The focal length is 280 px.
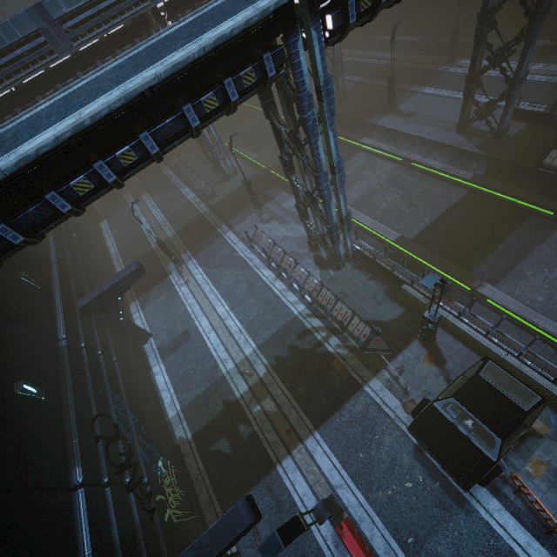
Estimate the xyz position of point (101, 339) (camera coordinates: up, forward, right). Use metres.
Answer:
(-3.06, 13.90, -8.84)

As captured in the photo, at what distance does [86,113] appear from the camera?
20.4 feet

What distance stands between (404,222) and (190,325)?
50.5 feet

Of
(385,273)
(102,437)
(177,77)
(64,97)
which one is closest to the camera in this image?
(177,77)

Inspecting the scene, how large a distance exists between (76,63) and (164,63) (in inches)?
587

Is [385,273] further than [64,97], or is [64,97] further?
[385,273]

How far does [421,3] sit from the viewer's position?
28312 mm

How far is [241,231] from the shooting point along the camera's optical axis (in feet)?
69.4

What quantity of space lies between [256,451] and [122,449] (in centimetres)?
541

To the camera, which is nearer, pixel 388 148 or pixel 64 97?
pixel 64 97

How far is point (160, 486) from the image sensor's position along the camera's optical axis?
10.5 m

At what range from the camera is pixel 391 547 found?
9.45m

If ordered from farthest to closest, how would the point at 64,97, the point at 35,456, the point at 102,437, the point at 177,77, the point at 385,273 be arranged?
the point at 385,273, the point at 102,437, the point at 64,97, the point at 35,456, the point at 177,77

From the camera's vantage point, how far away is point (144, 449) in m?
11.1

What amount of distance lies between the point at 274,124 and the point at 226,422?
1378 centimetres

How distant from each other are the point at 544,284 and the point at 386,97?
2083 centimetres

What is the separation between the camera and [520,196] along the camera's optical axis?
15953 millimetres

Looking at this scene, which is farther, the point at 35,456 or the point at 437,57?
the point at 437,57

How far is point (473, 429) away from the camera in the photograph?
360 inches

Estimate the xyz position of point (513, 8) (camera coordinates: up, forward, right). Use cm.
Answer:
(2273, 2342, 1980)

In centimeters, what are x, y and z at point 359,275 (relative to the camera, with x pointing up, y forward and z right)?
(17, 1585, 458)

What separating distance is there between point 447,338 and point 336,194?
27.0ft

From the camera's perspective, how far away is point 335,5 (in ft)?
27.6
